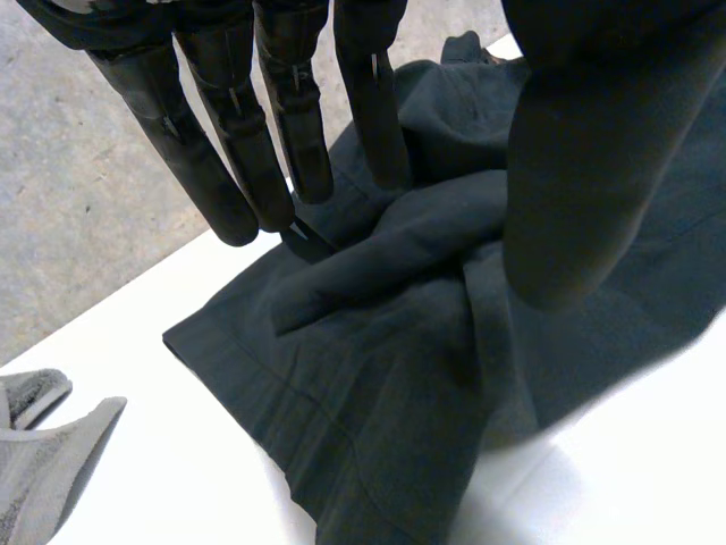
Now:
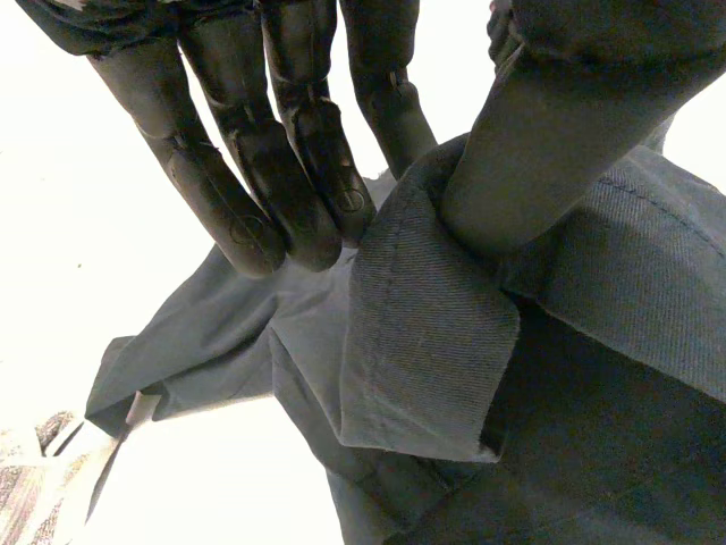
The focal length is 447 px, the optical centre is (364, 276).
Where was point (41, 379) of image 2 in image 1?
[24, 336]
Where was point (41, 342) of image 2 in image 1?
[30, 292]
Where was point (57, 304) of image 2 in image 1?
[55, 250]
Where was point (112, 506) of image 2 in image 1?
[97, 512]
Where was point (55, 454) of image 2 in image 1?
[27, 427]
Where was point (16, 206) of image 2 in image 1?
[23, 125]
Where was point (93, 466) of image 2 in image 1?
[76, 449]
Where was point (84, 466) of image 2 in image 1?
[64, 448]
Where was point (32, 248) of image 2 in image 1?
[35, 178]
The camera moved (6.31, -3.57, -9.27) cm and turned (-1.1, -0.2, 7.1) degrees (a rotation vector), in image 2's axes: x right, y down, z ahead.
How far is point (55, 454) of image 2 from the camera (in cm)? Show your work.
Same point in image 1: (27, 427)
Lens distortion: small
With the camera's turn undone = (27, 427) rotated by (1.1, 0.2, -7.1) degrees = (52, 457)
Parallax in x = 52 − 55 = -3 px, too small to triangulate
Depth by eye ≈ 41.6 cm
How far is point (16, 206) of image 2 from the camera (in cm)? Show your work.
Same point in image 1: (23, 125)
Lens distortion: small
With the camera's turn undone = (23, 125) rotated by (1.1, 0.2, -7.1) degrees = (7, 159)
Parallax in y = 159 − 206 = -47 px
Pixels from centre = 159 − 276 = -117 px
Depth = (focal length × move down − pixels from centre × move ahead) ÷ parallax = (447 × (-3.57) − (-117) × (-9.27)) ÷ (-47) = (-1595.79 − 1084.59) ÷ (-47) = -2680.38 ÷ (-47) = 57.0 cm
